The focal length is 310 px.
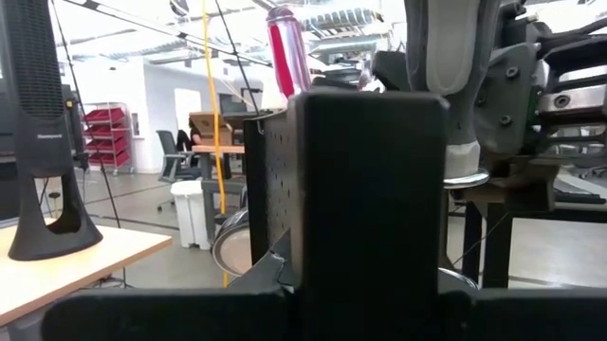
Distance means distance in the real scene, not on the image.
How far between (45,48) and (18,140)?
22.4 centimetres

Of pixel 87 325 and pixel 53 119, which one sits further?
pixel 53 119

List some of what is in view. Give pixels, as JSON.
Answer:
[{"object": "grey-handled screwdriver", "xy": [446, 57]}, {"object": "peg board", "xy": [277, 180]}]

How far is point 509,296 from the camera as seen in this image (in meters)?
0.035

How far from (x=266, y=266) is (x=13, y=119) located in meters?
0.925

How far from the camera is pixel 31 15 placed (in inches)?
27.19

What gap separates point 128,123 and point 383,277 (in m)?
4.950

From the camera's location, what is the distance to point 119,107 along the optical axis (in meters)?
4.213

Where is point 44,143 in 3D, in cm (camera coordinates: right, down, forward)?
(-63.2, -7.1, 73.2)

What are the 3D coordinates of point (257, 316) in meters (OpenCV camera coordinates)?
(-0.006, 0.017, 0.035)

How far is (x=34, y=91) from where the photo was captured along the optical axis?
0.703 m

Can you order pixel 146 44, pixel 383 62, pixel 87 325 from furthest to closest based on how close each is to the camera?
pixel 146 44 → pixel 383 62 → pixel 87 325

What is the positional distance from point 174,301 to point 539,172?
320 millimetres

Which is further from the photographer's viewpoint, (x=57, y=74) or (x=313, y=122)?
(x=57, y=74)

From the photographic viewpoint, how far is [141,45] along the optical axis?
4.140 m

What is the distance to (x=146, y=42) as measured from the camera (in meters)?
4.134

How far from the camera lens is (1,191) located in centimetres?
115.0

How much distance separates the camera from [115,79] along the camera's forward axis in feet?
13.700
